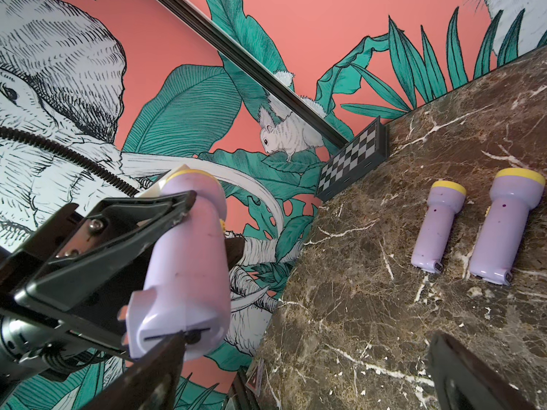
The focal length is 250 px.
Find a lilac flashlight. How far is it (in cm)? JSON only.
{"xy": [519, 184], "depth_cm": 26.9}
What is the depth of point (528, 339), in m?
0.234
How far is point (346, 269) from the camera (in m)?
0.508
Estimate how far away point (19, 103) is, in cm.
51.7
